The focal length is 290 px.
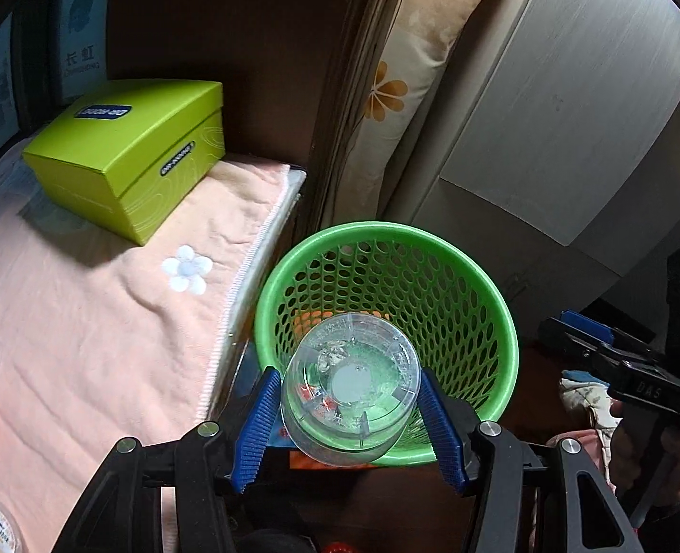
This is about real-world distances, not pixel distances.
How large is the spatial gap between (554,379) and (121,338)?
1307mm

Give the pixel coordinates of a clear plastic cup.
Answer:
(350, 394)

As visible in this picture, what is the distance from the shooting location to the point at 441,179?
0.523 meters

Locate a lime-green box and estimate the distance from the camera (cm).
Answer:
[128,156], 15.1 cm

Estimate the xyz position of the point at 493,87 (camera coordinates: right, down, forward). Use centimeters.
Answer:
(24.3, -31.2, 35.5)

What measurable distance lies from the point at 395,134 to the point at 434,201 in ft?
0.534

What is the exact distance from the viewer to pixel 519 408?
807mm

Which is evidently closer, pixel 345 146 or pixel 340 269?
pixel 340 269

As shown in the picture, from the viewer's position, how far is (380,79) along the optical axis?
0.463 m

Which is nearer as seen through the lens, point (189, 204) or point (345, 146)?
point (189, 204)

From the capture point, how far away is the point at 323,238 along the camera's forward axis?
323 millimetres

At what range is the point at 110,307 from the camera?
0.169 metres

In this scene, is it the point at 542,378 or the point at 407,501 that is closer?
the point at 407,501

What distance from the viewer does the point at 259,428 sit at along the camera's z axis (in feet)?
0.278

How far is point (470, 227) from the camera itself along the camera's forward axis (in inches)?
23.43

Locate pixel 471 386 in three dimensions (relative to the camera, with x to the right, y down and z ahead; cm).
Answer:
(15.3, 12.5, 29.7)

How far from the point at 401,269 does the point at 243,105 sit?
0.281 m

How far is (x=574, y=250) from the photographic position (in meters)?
0.559

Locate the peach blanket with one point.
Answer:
(85, 318)

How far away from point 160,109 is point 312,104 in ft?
0.471
